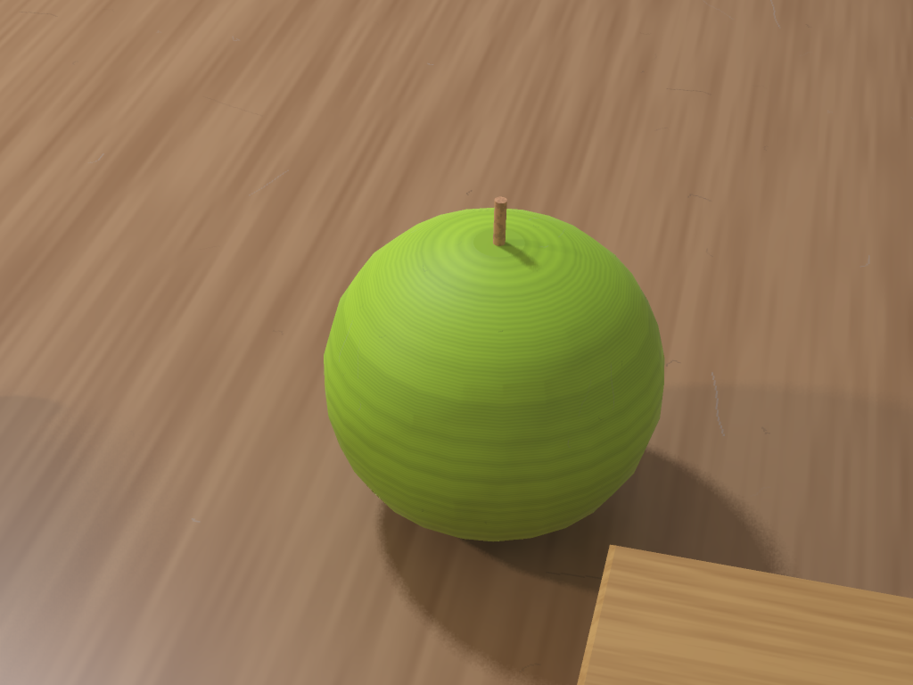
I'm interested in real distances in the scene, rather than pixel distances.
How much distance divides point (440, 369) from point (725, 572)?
0.219 ft

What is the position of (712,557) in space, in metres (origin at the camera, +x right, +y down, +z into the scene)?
(0.056, 0.047, 0.350)

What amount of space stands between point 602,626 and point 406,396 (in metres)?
0.063

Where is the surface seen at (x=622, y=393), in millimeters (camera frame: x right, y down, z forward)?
(33, 10, 320)

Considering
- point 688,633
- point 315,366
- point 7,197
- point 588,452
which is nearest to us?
point 688,633

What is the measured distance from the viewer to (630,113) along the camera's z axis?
1.673 feet

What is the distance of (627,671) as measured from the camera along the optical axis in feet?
0.894

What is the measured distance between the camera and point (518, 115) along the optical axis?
508 mm

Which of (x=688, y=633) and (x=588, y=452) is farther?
(x=588, y=452)

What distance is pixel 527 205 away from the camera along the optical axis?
46.5 cm

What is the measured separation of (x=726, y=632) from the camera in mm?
280

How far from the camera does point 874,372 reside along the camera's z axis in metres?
0.404

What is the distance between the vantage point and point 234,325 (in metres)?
0.416

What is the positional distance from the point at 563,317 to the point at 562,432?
2.3cm

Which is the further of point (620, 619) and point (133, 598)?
point (133, 598)

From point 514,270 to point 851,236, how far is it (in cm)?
16.9

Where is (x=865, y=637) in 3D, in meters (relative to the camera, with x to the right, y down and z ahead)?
(0.071, 0.051, 0.280)

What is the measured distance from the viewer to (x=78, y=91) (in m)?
0.515

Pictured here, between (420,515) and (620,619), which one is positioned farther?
(420,515)

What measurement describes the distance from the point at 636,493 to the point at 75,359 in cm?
14.5

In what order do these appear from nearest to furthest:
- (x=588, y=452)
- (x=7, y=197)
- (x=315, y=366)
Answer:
(x=588, y=452) < (x=315, y=366) < (x=7, y=197)

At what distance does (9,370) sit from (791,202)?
22.6 cm

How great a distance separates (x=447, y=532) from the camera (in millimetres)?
335
